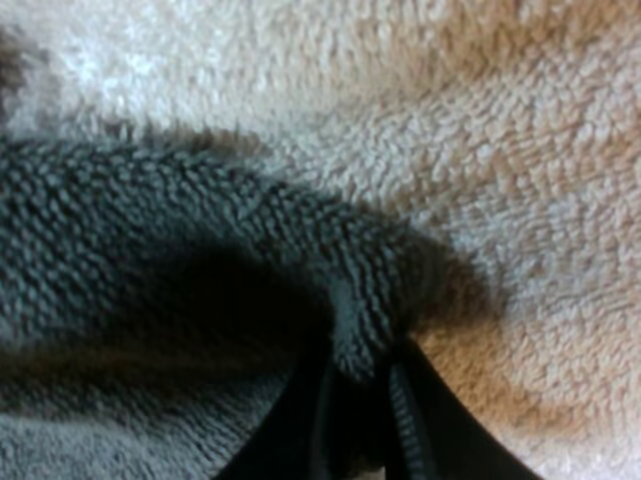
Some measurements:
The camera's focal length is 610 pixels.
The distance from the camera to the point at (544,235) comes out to 11.2 cm.
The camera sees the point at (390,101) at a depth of 10.3 cm.
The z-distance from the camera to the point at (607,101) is 9.9 cm.
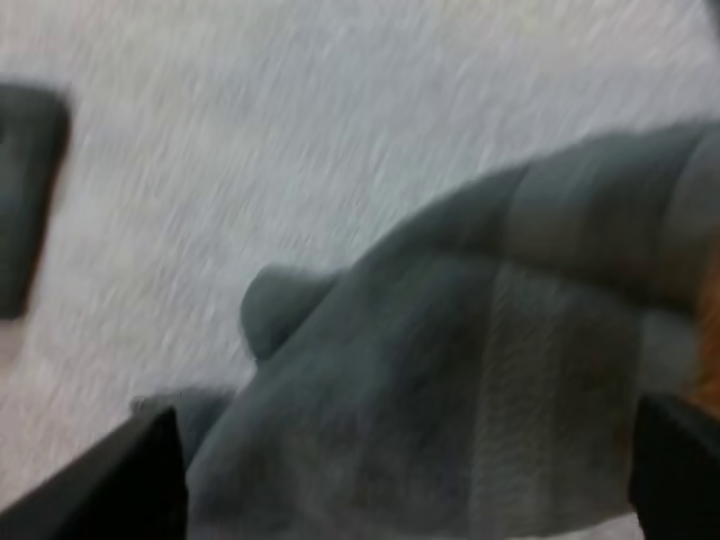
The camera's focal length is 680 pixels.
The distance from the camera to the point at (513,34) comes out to 32.8 cm.
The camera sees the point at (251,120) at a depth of 36.9 cm.
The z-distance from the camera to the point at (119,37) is 40.5 cm.
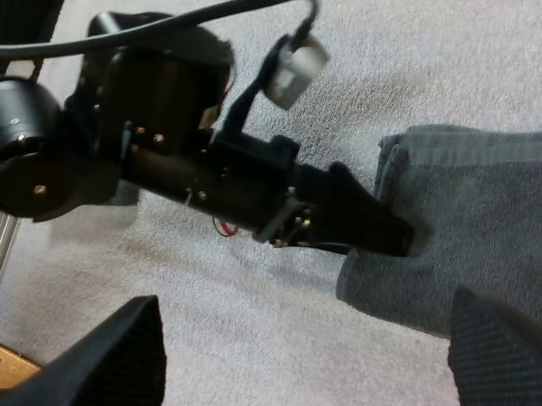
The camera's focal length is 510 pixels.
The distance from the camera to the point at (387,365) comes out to 37.9 cm.
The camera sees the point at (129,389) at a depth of 9.3 cm.
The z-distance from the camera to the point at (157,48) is 25.4 cm.
